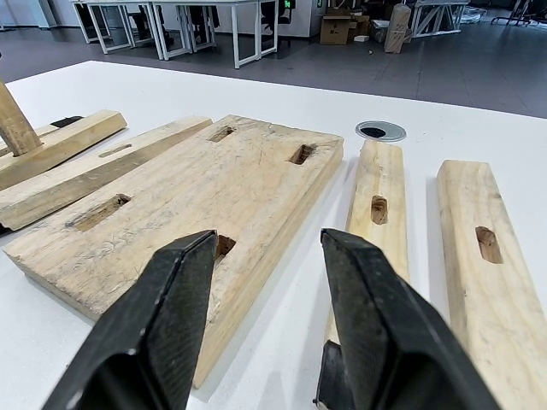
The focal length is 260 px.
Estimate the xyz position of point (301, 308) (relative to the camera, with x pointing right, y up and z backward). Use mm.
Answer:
(17, -51, -151)

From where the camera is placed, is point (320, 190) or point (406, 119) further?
point (406, 119)

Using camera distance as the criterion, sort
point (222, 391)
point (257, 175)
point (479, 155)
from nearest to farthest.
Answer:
1. point (222, 391)
2. point (257, 175)
3. point (479, 155)

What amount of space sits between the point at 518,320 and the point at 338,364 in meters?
0.089

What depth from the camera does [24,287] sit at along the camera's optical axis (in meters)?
0.164

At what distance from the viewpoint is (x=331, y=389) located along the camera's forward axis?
10.4 centimetres

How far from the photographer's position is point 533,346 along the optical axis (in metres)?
0.111

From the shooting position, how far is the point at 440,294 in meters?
0.157

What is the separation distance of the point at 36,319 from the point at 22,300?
0.021 metres

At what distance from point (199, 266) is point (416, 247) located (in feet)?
0.531

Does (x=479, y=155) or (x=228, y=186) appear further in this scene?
(x=479, y=155)

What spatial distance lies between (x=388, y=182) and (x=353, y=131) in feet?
0.457

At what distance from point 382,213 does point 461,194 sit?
0.200 feet

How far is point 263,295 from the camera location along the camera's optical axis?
158 millimetres

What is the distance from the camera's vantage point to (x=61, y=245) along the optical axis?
15.1 cm

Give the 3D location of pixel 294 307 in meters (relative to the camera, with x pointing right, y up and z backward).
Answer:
(0.013, -0.051, -0.152)

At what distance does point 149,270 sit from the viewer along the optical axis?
0.068 meters

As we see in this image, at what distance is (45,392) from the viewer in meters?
0.122

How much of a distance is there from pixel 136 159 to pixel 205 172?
0.087 m

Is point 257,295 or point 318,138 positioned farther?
point 318,138

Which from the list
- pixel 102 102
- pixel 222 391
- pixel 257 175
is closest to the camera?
pixel 222 391

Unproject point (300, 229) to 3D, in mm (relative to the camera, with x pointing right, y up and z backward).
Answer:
(22, -7, -199)

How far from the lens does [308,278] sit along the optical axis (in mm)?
167
